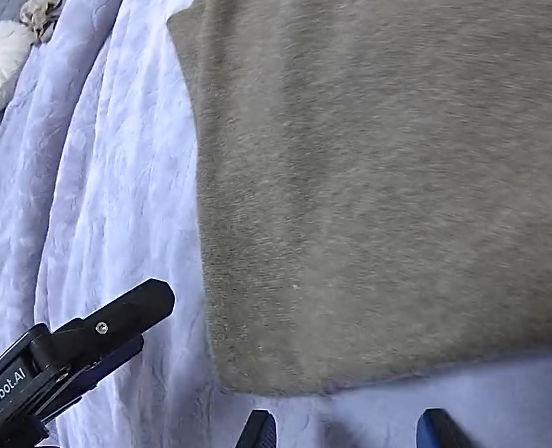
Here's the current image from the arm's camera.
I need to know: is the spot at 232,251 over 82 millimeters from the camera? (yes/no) Yes.
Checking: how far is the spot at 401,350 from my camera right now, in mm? 93 millimeters.
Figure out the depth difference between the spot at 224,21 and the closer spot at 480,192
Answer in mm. 111 millimeters farther.
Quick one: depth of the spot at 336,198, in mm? Around 114 millimeters.
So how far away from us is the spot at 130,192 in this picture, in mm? I'd estimate 262 millimeters.
